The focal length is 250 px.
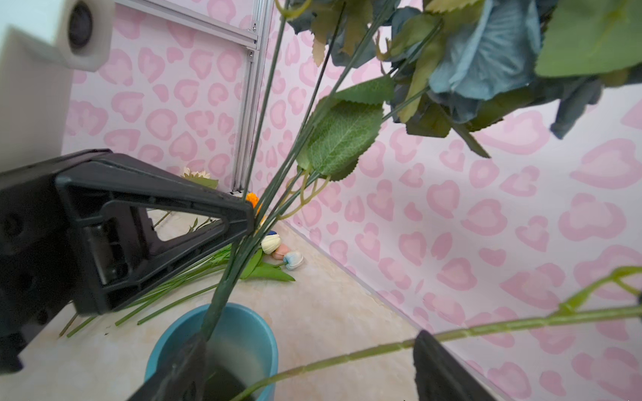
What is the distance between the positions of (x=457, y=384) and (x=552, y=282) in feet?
1.53

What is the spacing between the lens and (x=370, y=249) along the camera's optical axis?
0.58 metres

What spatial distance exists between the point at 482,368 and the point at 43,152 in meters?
0.64

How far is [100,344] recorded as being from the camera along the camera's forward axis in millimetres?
314

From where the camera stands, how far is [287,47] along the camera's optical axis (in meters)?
0.64

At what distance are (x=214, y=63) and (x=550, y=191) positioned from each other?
2.363 ft

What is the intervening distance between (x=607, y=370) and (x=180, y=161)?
903mm

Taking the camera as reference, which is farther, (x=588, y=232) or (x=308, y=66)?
(x=308, y=66)

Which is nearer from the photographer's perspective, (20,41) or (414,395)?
(20,41)

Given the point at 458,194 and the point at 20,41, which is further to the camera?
the point at 458,194

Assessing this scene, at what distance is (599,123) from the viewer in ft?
1.17

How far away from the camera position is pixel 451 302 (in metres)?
0.49

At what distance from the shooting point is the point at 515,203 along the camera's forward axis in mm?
418

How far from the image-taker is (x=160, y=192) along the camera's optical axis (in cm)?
11.3

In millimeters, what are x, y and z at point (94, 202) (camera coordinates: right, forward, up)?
(-97, 103, -1)

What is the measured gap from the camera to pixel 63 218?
9.8cm

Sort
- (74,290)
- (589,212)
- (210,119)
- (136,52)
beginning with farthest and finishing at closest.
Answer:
(210,119), (136,52), (589,212), (74,290)

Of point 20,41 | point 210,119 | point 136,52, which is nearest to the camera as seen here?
point 20,41

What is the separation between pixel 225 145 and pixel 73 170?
691 millimetres

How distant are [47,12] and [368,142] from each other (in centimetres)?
13.4

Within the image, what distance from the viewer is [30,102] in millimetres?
94

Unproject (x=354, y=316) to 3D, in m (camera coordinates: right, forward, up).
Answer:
(0.062, 0.484, -0.206)

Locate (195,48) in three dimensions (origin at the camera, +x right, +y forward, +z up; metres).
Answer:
(-0.294, 0.578, 0.333)
